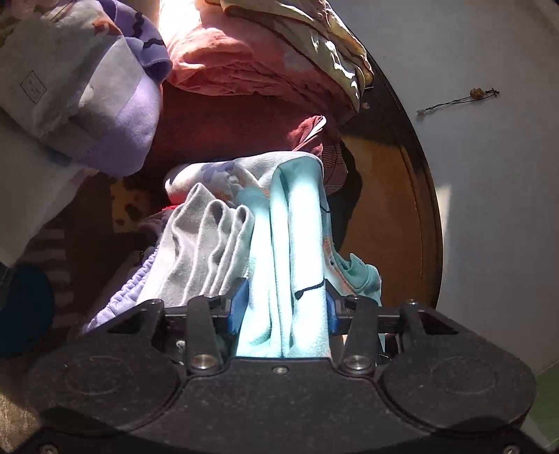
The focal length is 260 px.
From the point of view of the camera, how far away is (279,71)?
1.202 feet

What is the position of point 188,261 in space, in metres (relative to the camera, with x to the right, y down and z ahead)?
(-0.055, 0.021, 0.147)

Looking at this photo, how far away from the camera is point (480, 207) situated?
2.237 ft

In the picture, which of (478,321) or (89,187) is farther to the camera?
(478,321)

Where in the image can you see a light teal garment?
(297, 251)

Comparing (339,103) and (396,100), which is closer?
(339,103)

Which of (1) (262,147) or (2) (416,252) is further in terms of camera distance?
(2) (416,252)

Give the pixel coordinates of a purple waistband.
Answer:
(129, 290)

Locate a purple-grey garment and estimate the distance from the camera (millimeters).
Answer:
(87, 98), 101 millimeters

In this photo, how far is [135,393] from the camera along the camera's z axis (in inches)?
1.71

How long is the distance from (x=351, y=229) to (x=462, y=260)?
0.427 m

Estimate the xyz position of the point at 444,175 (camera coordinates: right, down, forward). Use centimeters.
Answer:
(54.6, -16.4, 73.1)

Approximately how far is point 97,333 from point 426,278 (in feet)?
2.615

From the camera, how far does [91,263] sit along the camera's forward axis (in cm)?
22.9

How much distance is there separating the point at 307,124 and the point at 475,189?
66.9 centimetres

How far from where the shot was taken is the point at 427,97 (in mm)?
744

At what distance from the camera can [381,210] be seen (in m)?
0.697

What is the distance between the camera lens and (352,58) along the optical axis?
476 millimetres

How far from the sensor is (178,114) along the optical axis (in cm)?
35.5

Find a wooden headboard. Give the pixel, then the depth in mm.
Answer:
[391, 196], 704 mm

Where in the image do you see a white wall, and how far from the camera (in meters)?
(489, 175), 0.666 meters

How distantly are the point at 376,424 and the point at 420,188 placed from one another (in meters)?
0.796
